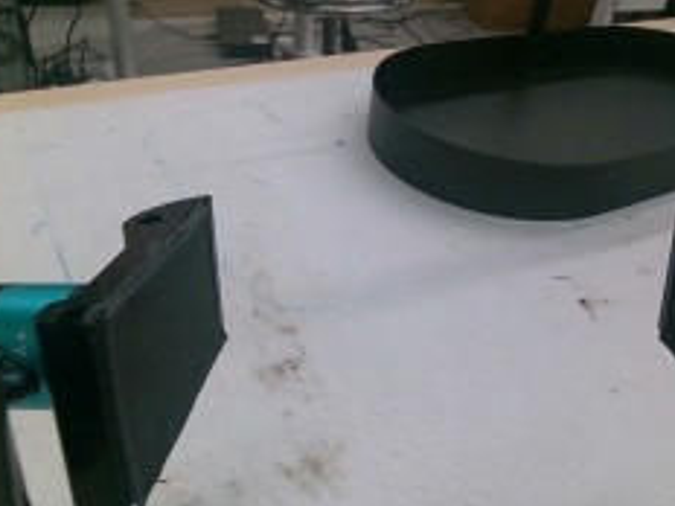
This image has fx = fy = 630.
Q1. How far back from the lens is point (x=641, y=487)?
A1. About 18.2 cm.

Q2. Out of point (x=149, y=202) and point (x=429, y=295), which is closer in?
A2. Point (x=429, y=295).

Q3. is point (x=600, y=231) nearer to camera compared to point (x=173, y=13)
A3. Yes.

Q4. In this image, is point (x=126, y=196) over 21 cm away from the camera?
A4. Yes.

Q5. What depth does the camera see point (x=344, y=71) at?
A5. About 43.9 cm.

